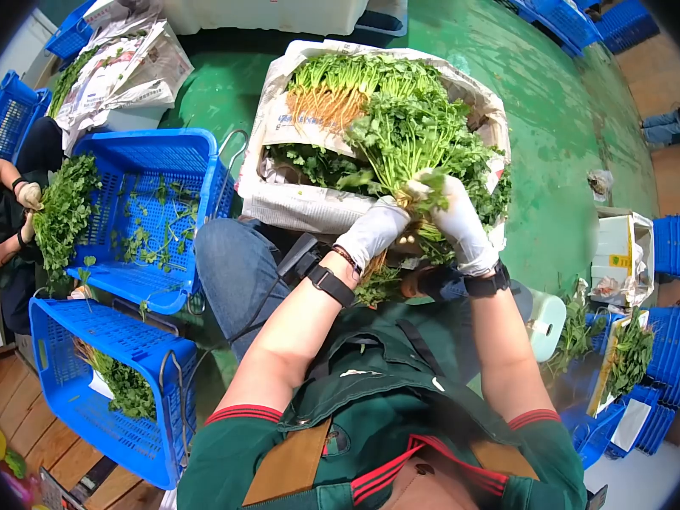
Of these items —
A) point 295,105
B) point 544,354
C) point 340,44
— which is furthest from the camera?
point 544,354

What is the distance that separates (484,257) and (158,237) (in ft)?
3.123

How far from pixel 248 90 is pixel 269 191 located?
62.2cm

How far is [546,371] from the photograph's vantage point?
2.639 feet

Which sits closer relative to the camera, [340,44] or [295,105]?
[295,105]

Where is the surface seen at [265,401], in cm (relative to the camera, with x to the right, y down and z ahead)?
(-6.8, 13.2, 20.4)

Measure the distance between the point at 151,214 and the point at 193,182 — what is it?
0.209m

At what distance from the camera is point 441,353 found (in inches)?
17.02

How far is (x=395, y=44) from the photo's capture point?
2.710ft

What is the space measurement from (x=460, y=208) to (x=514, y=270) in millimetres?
787

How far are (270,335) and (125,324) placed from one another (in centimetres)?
62.9

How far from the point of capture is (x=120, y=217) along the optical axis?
28.96 inches

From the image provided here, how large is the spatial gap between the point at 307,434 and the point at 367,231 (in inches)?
9.51

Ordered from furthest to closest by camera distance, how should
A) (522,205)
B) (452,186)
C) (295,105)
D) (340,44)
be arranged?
(522,205)
(340,44)
(295,105)
(452,186)

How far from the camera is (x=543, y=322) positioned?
2.256 ft

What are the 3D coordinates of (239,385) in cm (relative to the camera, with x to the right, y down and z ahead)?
(-10.3, 13.1, 22.8)

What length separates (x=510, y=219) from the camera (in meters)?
0.859

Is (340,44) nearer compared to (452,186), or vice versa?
(452,186)

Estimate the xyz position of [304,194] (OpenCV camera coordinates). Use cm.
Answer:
(-6.8, -11.5, 48.5)

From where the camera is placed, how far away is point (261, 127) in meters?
0.472

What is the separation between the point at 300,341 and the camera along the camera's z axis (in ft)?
0.958

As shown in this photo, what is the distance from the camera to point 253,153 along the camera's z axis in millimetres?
475

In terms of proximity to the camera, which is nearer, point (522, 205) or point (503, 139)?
point (503, 139)
